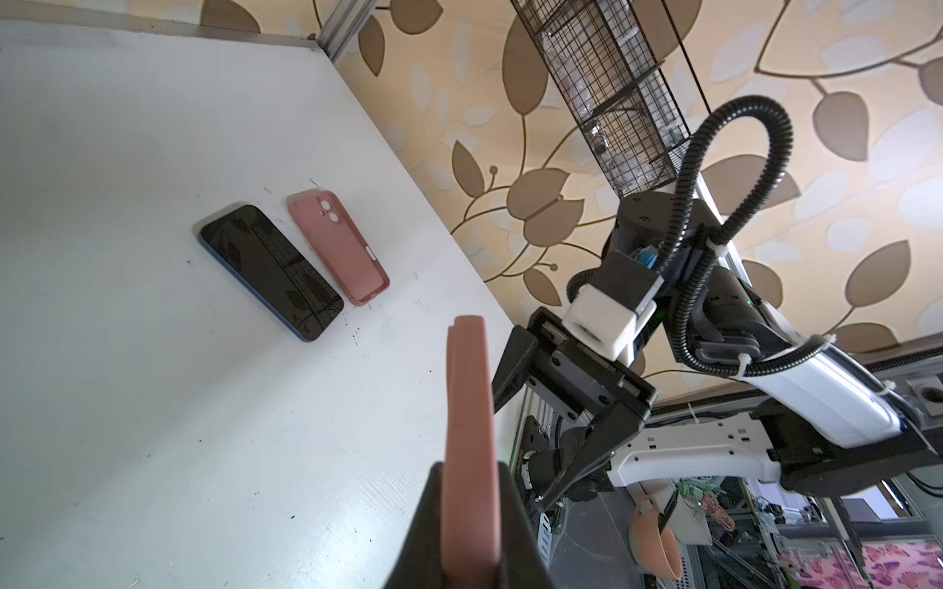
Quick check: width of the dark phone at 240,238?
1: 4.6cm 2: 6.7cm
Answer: 2
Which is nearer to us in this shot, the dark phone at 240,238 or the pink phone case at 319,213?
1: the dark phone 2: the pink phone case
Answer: 1
